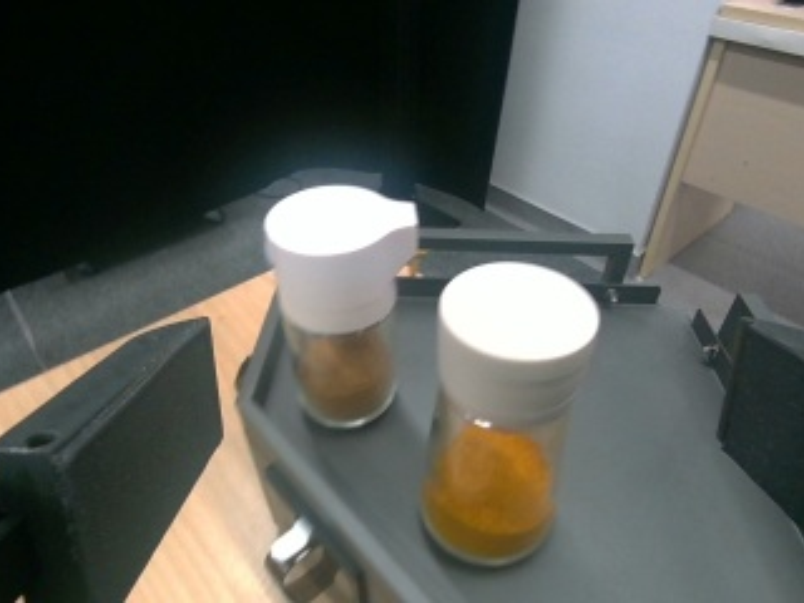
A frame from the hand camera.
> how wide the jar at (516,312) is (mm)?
48 millimetres
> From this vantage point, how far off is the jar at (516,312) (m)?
0.187 metres
